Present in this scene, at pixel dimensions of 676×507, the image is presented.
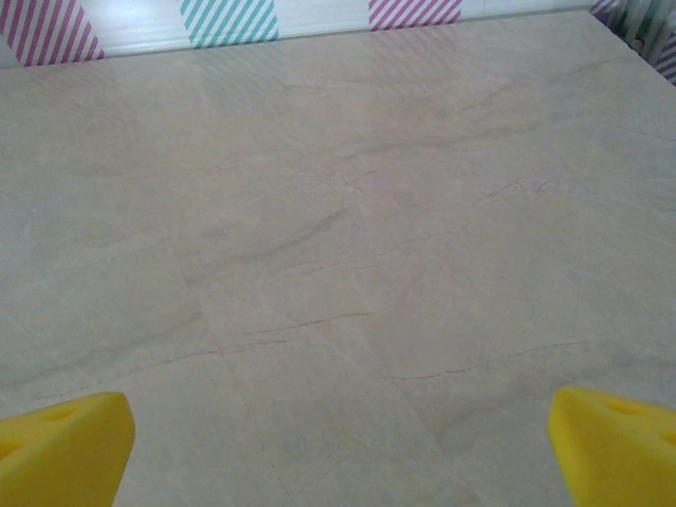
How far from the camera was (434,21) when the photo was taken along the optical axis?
40.5cm

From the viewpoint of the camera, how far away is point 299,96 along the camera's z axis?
0.328m

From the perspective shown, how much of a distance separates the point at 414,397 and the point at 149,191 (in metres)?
0.205

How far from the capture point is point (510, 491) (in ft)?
0.467

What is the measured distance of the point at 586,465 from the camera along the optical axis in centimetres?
8.1

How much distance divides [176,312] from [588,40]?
393 millimetres

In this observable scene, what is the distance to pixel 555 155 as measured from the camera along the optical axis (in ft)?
0.850

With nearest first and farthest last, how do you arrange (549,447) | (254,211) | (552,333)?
(549,447) → (552,333) → (254,211)

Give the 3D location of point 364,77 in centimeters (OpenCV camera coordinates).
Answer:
(2.2, -14.4, 34.1)

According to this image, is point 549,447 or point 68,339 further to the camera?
point 68,339

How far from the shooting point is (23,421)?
0.076m

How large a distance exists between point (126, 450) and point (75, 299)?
0.150 meters

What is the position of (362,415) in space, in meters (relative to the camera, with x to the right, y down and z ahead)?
(0.010, 0.064, 0.163)

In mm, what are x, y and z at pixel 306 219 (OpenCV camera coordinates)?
(-18, -19, 237)

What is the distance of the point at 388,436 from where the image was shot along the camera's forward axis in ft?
0.515

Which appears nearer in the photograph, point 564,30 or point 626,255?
point 626,255

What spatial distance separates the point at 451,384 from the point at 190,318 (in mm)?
122

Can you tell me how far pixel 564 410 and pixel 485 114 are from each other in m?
0.250

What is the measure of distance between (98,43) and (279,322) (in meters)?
0.377

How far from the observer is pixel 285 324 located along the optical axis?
19.3 cm

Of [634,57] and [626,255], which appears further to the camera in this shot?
[634,57]

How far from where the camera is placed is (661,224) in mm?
216

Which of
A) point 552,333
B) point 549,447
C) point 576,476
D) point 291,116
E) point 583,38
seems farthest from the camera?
point 583,38
